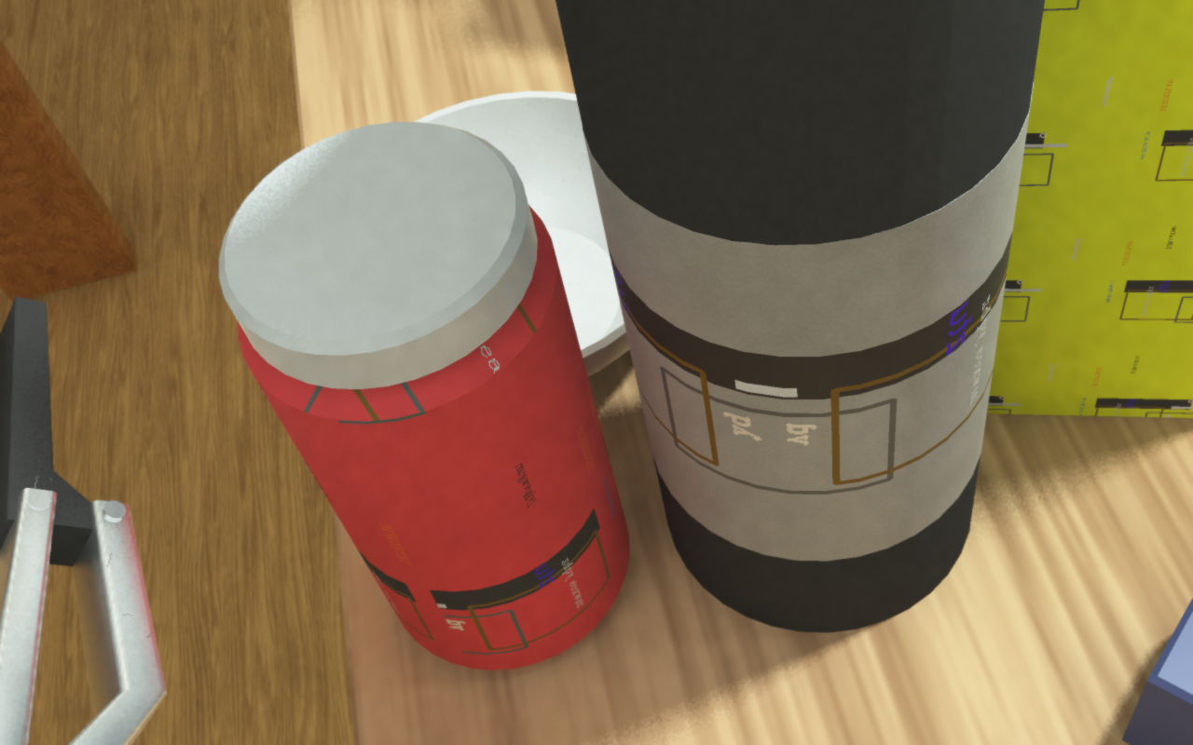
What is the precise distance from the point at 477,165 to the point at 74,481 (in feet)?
4.561

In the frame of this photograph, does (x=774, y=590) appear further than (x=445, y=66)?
No

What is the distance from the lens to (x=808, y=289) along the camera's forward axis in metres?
0.242

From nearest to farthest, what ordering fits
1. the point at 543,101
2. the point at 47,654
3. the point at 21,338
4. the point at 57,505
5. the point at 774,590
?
1. the point at 57,505
2. the point at 21,338
3. the point at 774,590
4. the point at 543,101
5. the point at 47,654

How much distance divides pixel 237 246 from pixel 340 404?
40 mm

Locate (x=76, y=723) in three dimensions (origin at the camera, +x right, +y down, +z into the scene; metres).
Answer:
(-0.530, 0.358, 1.331)

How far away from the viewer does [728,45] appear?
20.0 centimetres

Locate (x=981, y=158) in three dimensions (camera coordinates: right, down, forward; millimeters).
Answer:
(68, -38, 230)

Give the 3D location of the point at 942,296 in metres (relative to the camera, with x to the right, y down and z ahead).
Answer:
(0.067, -0.015, 0.253)

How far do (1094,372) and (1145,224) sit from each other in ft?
0.196

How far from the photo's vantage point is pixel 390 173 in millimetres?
276

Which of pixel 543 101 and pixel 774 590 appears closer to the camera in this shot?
pixel 774 590

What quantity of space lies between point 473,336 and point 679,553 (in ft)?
0.451

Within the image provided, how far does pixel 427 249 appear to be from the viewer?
0.856 ft

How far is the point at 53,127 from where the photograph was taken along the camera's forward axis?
61.10 inches

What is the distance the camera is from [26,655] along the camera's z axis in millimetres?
239

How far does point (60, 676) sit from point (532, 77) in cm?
109.8

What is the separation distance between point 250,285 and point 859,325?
0.121 m

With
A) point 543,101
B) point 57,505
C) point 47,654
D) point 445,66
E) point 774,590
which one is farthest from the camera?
point 47,654

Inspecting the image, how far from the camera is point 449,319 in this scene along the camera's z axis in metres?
0.251

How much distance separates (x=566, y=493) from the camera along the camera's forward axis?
31.0 centimetres

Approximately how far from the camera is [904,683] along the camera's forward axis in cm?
34.2

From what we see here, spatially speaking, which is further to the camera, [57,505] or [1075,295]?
[1075,295]
